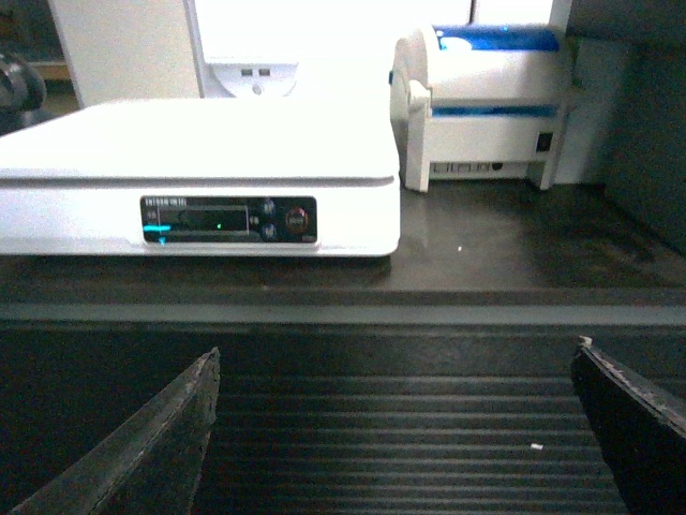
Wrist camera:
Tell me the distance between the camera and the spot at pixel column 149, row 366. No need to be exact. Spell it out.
thirty-six centimetres
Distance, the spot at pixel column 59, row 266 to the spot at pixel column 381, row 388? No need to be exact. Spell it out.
twenty-nine centimetres
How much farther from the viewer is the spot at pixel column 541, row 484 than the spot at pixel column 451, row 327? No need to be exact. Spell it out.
nine centimetres
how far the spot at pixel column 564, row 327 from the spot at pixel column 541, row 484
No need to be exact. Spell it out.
nineteen centimetres
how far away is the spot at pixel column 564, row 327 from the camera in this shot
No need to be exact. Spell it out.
thirty-four centimetres
